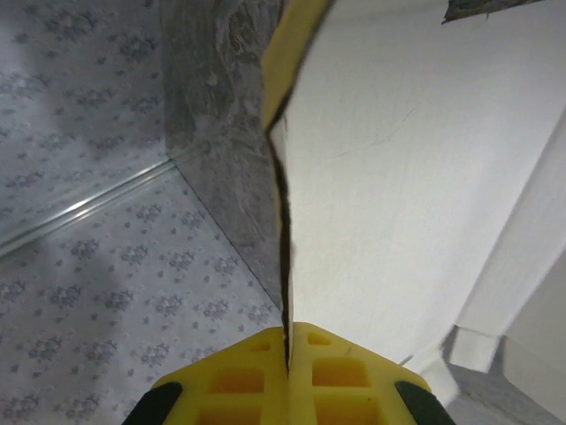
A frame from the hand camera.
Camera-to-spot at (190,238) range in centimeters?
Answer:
69.5
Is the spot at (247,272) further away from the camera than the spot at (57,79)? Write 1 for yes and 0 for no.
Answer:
1
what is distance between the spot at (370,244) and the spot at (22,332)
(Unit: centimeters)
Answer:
65.1
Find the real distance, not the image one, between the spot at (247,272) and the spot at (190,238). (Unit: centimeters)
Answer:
13.3
